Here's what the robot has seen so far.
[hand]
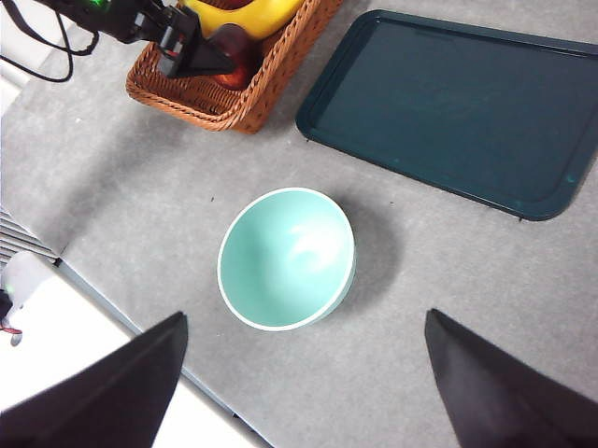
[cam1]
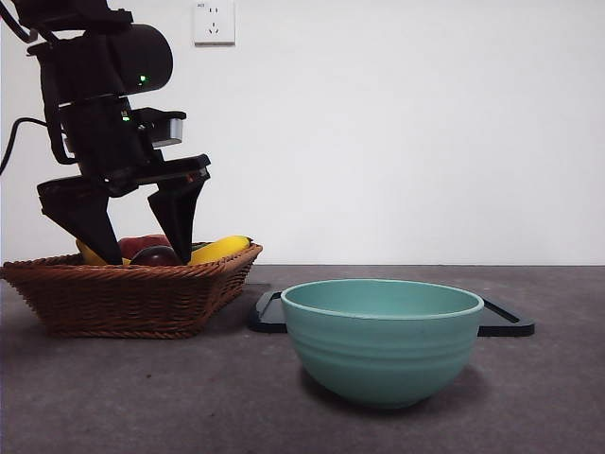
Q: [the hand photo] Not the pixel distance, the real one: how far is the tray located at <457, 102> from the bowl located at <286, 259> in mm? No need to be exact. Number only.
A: 213
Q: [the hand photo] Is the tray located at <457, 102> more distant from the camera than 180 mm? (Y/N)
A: Y
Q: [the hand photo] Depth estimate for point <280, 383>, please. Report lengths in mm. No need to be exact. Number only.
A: 357
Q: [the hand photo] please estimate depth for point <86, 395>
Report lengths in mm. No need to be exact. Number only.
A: 79
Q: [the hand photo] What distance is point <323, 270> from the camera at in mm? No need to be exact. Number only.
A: 378
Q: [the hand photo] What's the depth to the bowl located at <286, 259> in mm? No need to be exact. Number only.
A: 394
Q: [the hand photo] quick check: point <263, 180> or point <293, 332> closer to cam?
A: point <293, 332>
